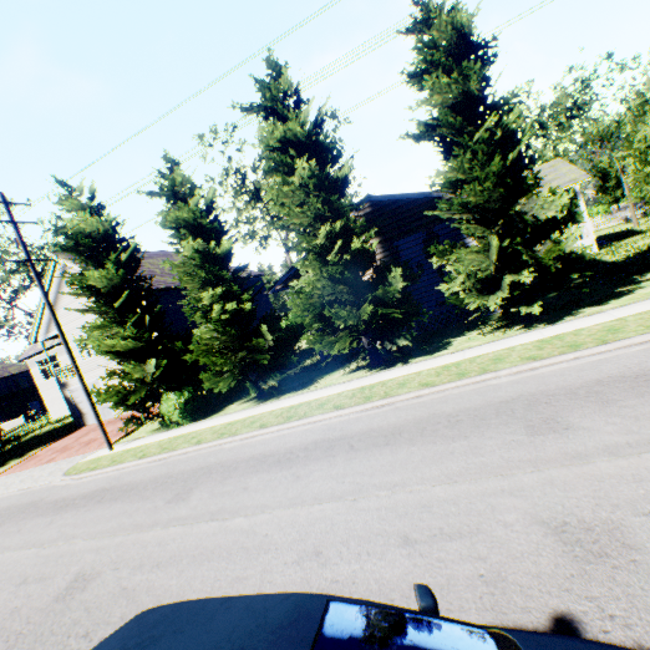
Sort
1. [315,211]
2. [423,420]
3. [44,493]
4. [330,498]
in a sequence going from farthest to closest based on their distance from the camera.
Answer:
[44,493] > [315,211] > [423,420] > [330,498]

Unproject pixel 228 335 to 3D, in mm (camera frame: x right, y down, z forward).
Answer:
(-3967, 448, 16576)

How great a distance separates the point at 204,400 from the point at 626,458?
55.6ft

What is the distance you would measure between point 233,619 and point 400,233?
1700 cm

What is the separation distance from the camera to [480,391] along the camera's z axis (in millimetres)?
9024

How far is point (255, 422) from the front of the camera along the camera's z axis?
43.8ft

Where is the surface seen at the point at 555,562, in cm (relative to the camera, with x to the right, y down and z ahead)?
(228, 234, 383)

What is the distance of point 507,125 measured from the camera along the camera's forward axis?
1159 centimetres

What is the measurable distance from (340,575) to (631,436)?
4320 mm

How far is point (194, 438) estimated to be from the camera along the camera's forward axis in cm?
1429

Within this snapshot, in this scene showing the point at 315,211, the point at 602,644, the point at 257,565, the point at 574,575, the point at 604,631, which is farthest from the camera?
the point at 315,211

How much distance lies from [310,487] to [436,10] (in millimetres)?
12929

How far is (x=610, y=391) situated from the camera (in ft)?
22.2

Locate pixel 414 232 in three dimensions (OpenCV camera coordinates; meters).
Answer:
(3.96, -4.09, 17.60)

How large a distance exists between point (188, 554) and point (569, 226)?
12542 mm

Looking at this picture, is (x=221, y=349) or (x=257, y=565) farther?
(x=221, y=349)

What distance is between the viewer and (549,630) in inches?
127

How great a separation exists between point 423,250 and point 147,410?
52.6 ft

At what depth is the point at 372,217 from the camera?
18.1 meters

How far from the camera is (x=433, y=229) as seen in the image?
17305 millimetres

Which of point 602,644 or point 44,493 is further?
point 44,493

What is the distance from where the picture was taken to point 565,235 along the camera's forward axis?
11.6m

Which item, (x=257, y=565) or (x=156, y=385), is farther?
(x=156, y=385)
